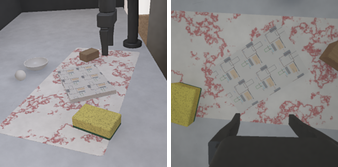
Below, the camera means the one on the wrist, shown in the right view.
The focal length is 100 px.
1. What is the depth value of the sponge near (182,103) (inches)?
Approximately 10.3 in.
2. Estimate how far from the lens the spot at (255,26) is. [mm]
Estimated at 276 mm.
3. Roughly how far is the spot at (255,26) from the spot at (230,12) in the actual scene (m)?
0.079 m or so.
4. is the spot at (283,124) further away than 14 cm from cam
yes
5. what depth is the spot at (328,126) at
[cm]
About 30.4 cm from the camera.
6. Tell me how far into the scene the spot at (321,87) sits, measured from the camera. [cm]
It's 29.3 cm away.
